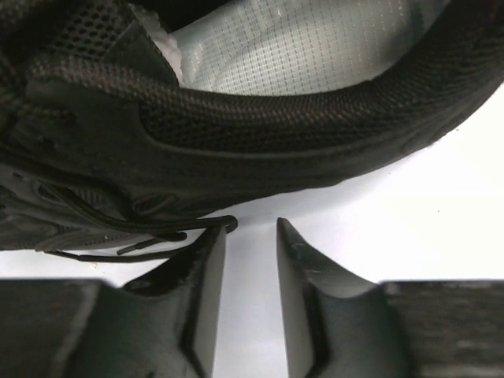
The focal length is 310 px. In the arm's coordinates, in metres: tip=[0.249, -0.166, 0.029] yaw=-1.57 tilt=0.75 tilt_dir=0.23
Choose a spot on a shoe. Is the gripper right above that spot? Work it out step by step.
Shoe: at (150, 120)
Where the gripper would land: (258, 218)
Error right in the image: about -0.004 m
Error up in the image: about 0.046 m
Image right, in the arm's axes = (cos(yaw), sin(yaw)) = (cos(-1.57), sin(-1.57)) = (0.001, -1.000)
Image up, in the arm's axes = (-sin(yaw), cos(yaw)) = (1.000, 0.001)
Move = error right * image right + error up * image up = -0.004 * (0.001, -1.000) + 0.046 * (1.000, 0.001) = (0.046, 0.004) m
Target = tip + move = (0.249, -0.166) + (0.046, 0.004) = (0.295, -0.162) m
Distance to move = sqrt(0.046^2 + 0.004^2) = 0.046 m
Lined up (within 0.02 m)? 0.046 >= 0.02, so no
